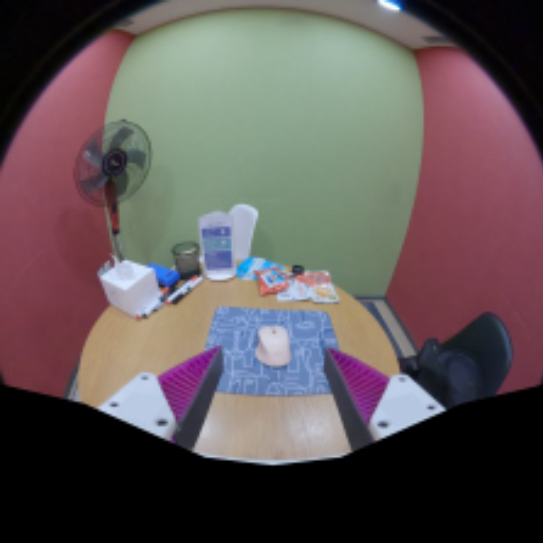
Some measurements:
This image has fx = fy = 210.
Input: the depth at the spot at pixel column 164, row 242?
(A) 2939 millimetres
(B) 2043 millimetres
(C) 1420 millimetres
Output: C
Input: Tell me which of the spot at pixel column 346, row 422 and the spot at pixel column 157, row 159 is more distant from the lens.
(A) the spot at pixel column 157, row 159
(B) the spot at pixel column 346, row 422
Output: A
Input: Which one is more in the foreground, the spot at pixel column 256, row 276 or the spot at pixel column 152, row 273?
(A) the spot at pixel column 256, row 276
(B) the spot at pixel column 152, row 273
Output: B
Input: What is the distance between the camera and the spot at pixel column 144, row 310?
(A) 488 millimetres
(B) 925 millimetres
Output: A
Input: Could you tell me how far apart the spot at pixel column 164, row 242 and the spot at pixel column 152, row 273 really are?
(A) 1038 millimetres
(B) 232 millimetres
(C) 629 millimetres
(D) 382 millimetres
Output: A
